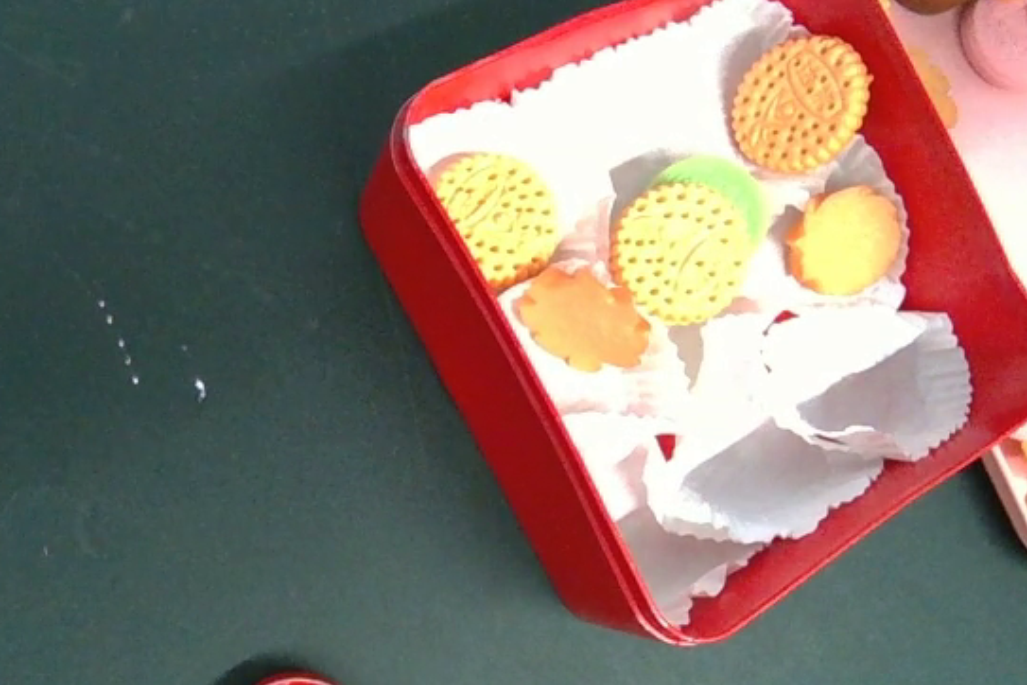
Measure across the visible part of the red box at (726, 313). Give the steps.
True span: about 18.7 cm
Endpoints: (570, 22), (849, 544)
Span in the image = sqrt((849 - 570)^2 + (544 - 22)^2) = 592 px
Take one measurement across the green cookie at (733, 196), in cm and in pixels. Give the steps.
True span: about 3.7 cm
Endpoints: (676, 162), (767, 217)
Span in the image = sqrt((767 - 676)^2 + (217 - 162)^2) = 106 px
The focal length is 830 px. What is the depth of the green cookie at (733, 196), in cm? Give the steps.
Distance = focal length * true span / span in the image = 830 * 3.7 / 106 = 29.0 cm
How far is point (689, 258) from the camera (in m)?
0.283
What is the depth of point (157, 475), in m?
0.261
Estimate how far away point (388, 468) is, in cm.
27.9
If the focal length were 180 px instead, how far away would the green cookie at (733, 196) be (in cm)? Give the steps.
Distance = focal length * true span / span in the image = 180 * 3.7 / 106 = 6.3 cm
